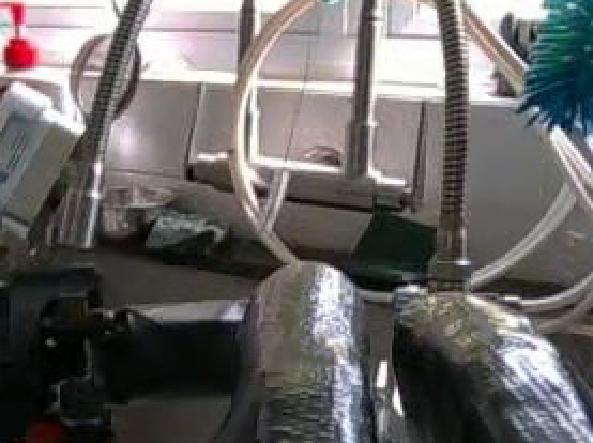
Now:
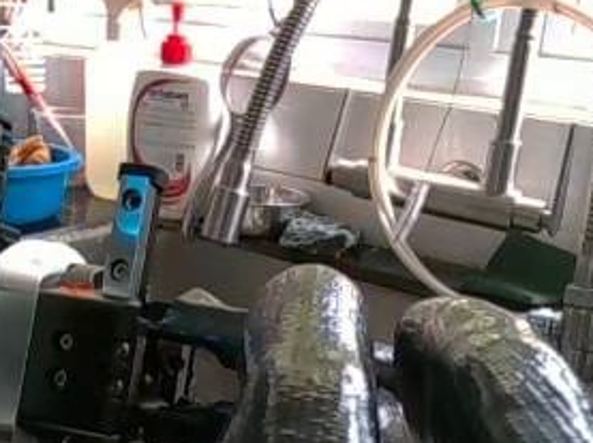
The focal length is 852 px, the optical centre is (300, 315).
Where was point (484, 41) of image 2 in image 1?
[334, 26]
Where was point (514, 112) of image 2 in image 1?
[367, 93]
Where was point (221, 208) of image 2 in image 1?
[75, 213]
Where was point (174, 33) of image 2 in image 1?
[17, 37]
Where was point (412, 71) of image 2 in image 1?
[262, 60]
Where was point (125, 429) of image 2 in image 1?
moved
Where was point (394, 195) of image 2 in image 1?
[257, 186]
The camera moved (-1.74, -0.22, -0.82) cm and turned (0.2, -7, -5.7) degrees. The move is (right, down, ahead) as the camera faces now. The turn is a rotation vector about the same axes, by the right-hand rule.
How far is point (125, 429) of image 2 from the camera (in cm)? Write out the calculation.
Match in image 1: it moved, so can't triangulate
Depth ≈ 24.8 cm
